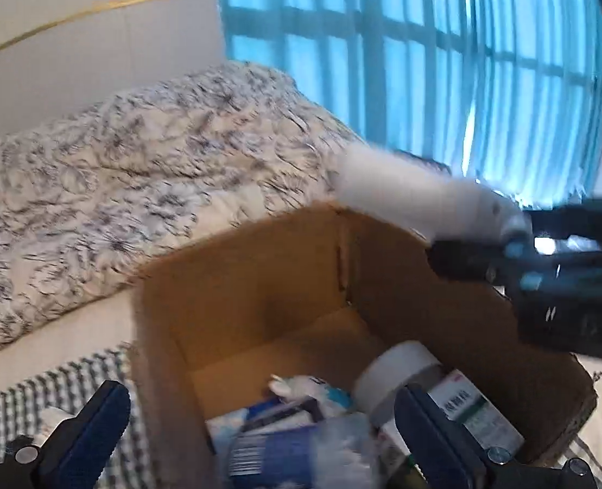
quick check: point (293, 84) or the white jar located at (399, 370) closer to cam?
white jar located at (399, 370)
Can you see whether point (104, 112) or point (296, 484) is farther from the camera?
point (104, 112)
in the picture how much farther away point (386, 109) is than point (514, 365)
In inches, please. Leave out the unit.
57.8
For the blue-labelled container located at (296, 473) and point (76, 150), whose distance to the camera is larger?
point (76, 150)
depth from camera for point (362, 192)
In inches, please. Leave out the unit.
5.9
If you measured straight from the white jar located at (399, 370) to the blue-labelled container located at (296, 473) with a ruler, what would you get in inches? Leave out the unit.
4.9
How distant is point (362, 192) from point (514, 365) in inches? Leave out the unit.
6.7
